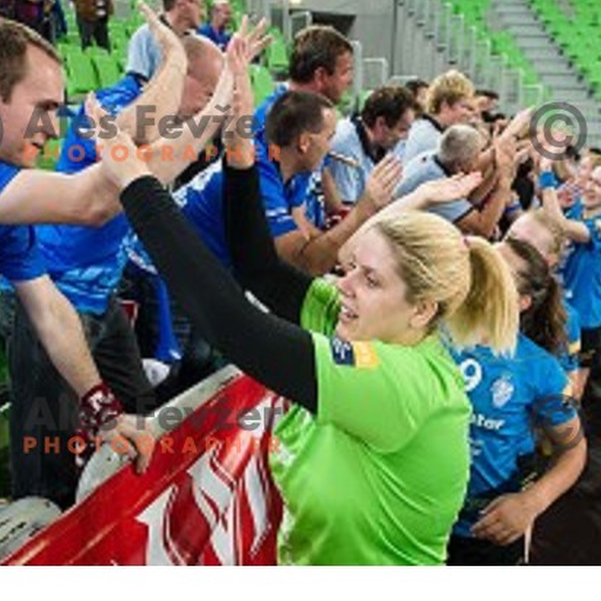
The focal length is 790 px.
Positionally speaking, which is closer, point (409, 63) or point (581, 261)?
point (581, 261)

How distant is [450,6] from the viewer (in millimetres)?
4062

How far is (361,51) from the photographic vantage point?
6532 millimetres

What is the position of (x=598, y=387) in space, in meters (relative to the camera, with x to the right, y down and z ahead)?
(1.88, 0.55, 5.14)

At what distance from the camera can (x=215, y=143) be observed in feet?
8.19

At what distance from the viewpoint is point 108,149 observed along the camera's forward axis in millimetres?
1312

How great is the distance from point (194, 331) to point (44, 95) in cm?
142

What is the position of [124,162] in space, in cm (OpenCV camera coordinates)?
(-29, -23, 130)

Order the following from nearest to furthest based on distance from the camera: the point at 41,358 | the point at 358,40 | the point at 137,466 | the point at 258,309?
1. the point at 258,309
2. the point at 137,466
3. the point at 41,358
4. the point at 358,40

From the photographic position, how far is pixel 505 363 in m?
1.96

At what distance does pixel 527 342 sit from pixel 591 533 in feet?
5.32

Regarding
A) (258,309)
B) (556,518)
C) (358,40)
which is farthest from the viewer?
(358,40)

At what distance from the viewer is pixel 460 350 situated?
6.17 ft

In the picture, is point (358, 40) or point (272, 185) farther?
point (358, 40)

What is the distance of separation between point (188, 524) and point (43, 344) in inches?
25.2

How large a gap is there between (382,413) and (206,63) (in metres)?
1.25

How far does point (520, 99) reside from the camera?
647 cm

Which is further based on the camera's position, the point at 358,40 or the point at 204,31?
the point at 358,40

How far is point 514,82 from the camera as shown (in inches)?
272

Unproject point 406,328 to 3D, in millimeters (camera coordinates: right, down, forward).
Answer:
(184, 49, 1397)

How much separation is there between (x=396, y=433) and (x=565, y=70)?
816cm

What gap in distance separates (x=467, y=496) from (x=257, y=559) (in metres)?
0.55

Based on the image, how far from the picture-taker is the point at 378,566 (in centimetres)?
147
